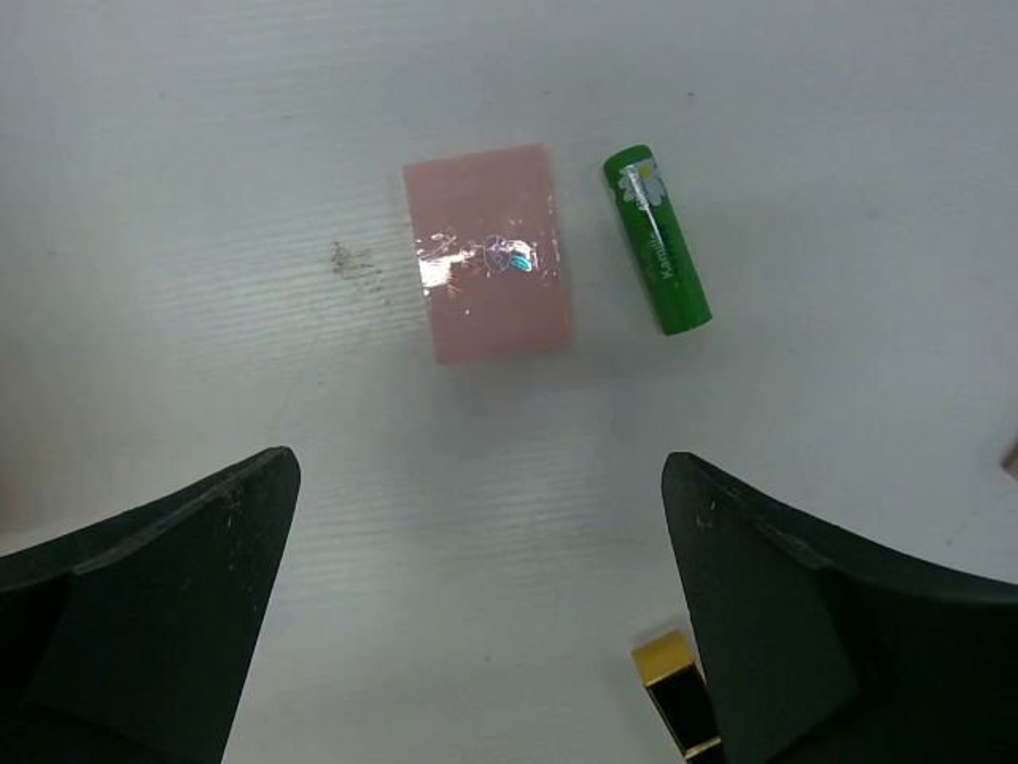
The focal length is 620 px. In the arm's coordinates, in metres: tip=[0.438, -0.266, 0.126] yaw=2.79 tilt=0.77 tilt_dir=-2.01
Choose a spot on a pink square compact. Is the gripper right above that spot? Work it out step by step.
Pink square compact: pixel (485, 252)
Spot straight below the gripper: (469, 407)
Offset right in the image ≈ 0.006 m
Offset up in the image ≈ 0.059 m
Image right, in the arm's axes = (cos(yaw), sin(yaw)) = (cos(2.79), sin(2.79)) = (-0.939, 0.344)
Image up, in the arm's axes = (-sin(yaw), cos(yaw)) = (-0.344, -0.939)
Move = offset right × image right + offset up × image up = 0.006 × (-0.939, 0.344) + 0.059 × (-0.344, -0.939) = (-0.026, -0.053) m
Goal = tip + move = (0.438, -0.266) + (-0.026, -0.053) = (0.412, -0.319) m
Distance to move = √((-0.026)² + (-0.053)²) = 0.059 m
Lined up (within 0.02 m)? 0.059 ≥ 0.02, so no
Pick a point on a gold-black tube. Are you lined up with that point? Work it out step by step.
Gold-black tube: pixel (681, 701)
Spot straight below the gripper: (469, 407)
Offset right in the image ≈ 0.084 m
Offset up in the image ≈ -0.116 m
Image right, in the arm's axes = (cos(yaw), sin(yaw)) = (cos(2.79), sin(2.79)) = (-0.939, 0.344)
Image up, in the arm's axes = (-sin(yaw), cos(yaw)) = (-0.344, -0.939)
Move = offset right × image right + offset up × image up = 0.084 × (-0.939, 0.344) + (-0.116) × (-0.344, -0.939) = (-0.039, 0.138) m
Goal = tip + move = (0.438, -0.266) + (-0.039, 0.138) = (0.399, -0.128) m
Distance to move = √((-0.039)² + 0.138²) = 0.143 m
Lined up (within 0.02 m)? 0.143 ≥ 0.02, so no
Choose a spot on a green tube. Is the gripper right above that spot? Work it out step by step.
Green tube: pixel (656, 241)
Spot straight below the gripper: (469, 407)
Offset right in the image ≈ 0.066 m
Offset up in the image ≈ 0.063 m
Image right, in the arm's axes = (cos(yaw), sin(yaw)) = (cos(2.79), sin(2.79)) = (-0.939, 0.344)
Image up, in the arm's axes = (-sin(yaw), cos(yaw)) = (-0.344, -0.939)
Move = offset right × image right + offset up × image up = 0.066 × (-0.939, 0.344) + 0.063 × (-0.344, -0.939) = (-0.084, -0.036) m
Goal = tip + move = (0.438, -0.266) + (-0.084, -0.036) = (0.354, -0.302) m
Distance to move = √((-0.084)² + (-0.036)²) = 0.091 m
Lined up (within 0.02 m)? 0.091 ≥ 0.02, so no
